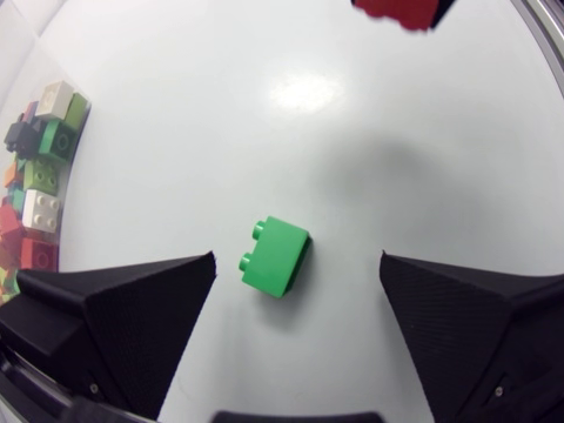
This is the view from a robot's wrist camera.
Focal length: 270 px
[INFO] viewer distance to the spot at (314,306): 5.3 inches.
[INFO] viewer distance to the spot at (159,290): 2.7 inches.
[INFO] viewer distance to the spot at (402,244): 5.2 inches.
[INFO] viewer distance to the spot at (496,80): 5.4 inches.
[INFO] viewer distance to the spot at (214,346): 5.5 inches.
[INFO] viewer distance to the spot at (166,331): 2.7 inches.
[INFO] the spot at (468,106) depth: 5.5 inches.
